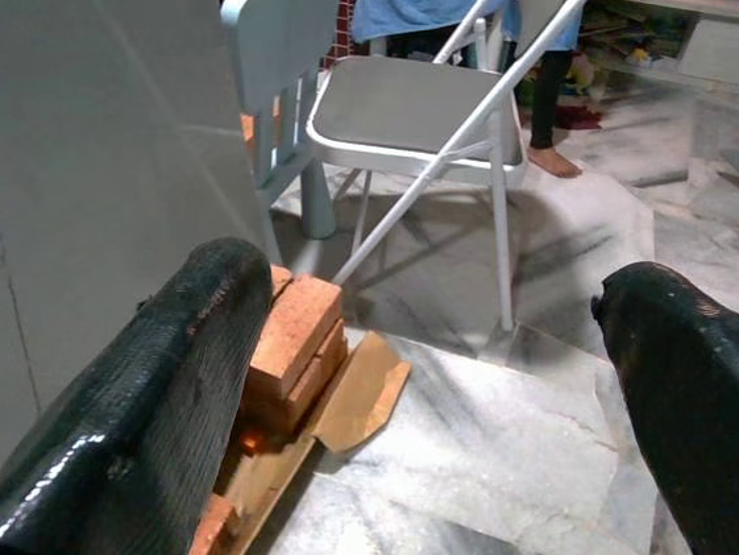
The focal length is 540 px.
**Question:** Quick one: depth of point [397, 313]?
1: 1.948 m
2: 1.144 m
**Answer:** 2

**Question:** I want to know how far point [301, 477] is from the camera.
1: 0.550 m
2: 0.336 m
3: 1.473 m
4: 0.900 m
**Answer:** 4

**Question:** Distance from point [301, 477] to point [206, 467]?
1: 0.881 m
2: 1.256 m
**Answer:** 1

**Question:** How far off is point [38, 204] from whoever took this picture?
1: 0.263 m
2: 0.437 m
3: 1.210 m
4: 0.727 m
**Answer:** 2

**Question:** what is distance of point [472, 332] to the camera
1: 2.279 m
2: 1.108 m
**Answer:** 2

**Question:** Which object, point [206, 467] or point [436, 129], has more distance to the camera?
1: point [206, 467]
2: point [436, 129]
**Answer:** 2

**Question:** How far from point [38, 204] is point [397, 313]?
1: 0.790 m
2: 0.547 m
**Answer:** 1

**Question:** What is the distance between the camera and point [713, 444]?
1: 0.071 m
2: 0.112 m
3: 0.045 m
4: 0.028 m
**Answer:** 1

